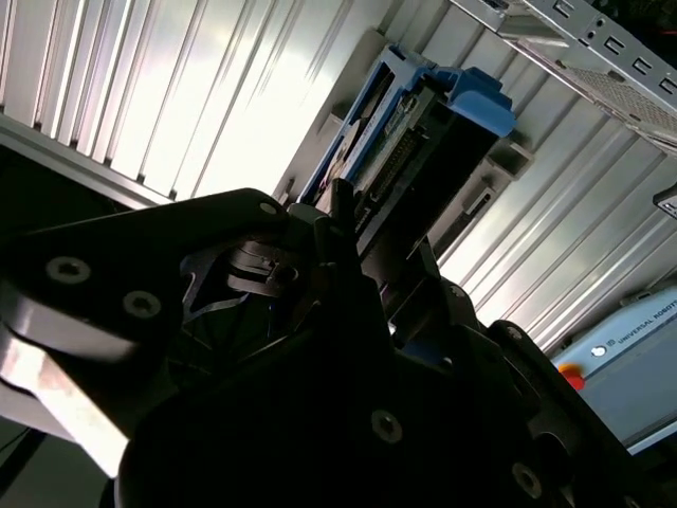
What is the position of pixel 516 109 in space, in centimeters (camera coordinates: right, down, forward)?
(18.2, -14.5, 42.2)

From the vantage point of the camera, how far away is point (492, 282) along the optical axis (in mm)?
524

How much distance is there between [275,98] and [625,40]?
301 mm

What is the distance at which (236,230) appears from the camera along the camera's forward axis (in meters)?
0.098

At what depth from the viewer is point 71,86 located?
0.433 metres

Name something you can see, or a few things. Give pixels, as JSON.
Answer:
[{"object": "disk", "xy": [423, 126]}]

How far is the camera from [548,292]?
52.7 centimetres

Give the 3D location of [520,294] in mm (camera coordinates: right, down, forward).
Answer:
(234, 54, 531)

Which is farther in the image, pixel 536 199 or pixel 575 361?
pixel 575 361

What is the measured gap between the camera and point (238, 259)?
10.7cm

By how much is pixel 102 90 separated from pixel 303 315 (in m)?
0.449

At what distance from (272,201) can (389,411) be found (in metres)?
0.067

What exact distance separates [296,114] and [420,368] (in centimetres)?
39.0

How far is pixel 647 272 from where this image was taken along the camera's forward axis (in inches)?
19.84

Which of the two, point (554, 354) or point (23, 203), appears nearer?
point (554, 354)

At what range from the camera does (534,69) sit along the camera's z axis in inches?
15.85

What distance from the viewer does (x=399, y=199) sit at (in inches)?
5.07

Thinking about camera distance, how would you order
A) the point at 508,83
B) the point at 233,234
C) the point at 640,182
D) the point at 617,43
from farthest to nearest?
the point at 640,182, the point at 508,83, the point at 617,43, the point at 233,234
